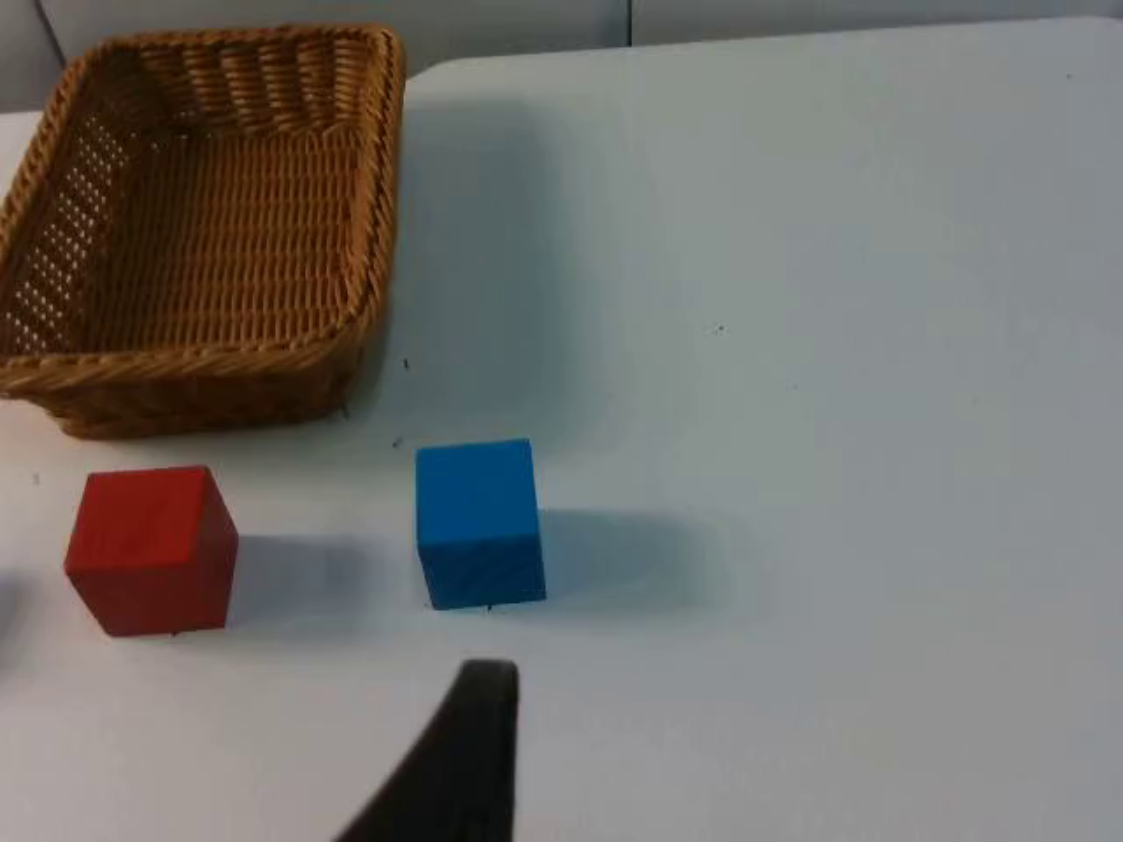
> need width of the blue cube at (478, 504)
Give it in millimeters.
~49 mm.
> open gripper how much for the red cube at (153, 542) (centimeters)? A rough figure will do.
~7 cm.
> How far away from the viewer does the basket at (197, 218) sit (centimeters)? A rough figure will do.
~63 cm.
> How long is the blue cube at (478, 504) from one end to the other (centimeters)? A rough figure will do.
~7 cm.
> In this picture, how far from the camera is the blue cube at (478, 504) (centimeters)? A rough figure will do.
~43 cm.
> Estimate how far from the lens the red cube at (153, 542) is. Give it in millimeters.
~421 mm.
